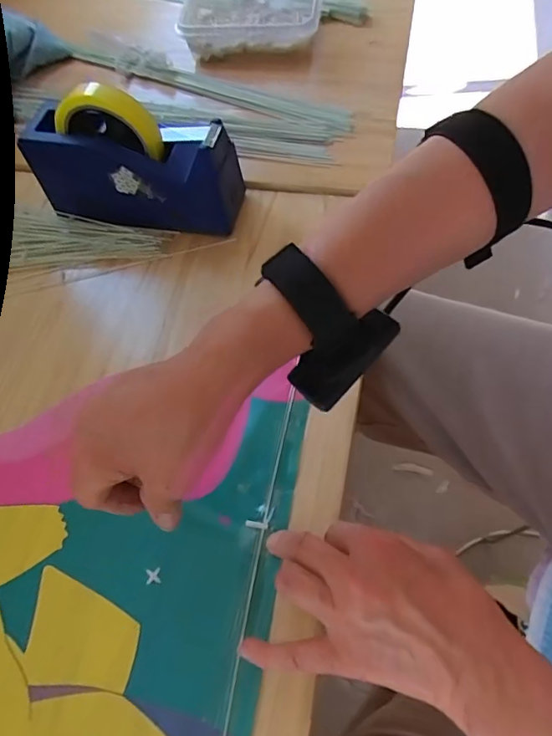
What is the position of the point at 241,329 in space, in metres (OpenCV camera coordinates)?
(-0.017, -0.019, 0.241)

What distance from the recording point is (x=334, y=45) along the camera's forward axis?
64.9cm

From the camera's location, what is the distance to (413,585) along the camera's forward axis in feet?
0.89

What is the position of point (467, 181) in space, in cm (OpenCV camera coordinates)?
(9.3, -9.1, 23.9)

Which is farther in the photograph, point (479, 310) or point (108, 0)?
point (108, 0)

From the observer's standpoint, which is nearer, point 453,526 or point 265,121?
point 265,121

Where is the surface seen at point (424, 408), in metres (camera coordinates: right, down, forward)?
(0.130, 0.036, 0.431)

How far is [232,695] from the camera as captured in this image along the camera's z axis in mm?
323

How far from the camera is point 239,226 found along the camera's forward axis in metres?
0.51

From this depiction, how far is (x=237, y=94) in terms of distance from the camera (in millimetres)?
615

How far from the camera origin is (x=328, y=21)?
0.68 m

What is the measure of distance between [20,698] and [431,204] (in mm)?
403

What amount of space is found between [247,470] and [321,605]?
0.13m

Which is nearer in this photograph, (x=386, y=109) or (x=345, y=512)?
(x=386, y=109)

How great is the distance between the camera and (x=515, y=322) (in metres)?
0.44

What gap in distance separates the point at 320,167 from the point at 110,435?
1.341 ft

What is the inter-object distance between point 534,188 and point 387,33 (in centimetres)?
52.4

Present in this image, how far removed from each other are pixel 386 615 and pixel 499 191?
9.00 inches

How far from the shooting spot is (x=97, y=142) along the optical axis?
45.4 cm

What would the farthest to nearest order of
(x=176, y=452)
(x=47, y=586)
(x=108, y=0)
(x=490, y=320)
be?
(x=108, y=0)
(x=490, y=320)
(x=47, y=586)
(x=176, y=452)

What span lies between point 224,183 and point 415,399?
27.6 cm

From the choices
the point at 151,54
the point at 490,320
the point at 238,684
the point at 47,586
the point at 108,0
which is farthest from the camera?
the point at 108,0

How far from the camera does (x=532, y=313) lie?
1056mm
